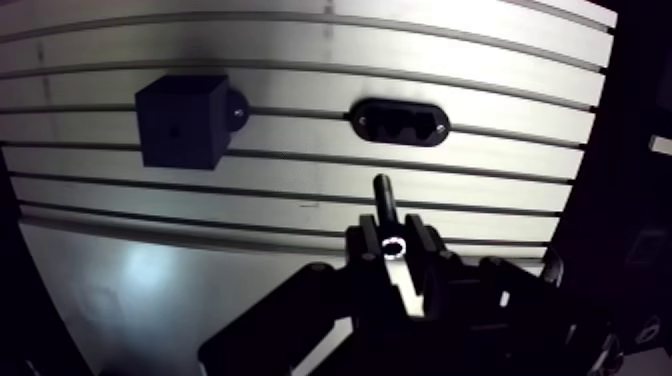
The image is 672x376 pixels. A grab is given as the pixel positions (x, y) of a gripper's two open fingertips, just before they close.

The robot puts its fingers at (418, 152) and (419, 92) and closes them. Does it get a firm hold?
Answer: Yes

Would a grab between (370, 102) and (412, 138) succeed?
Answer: No

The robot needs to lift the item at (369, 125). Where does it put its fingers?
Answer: [[399, 150], [405, 93]]

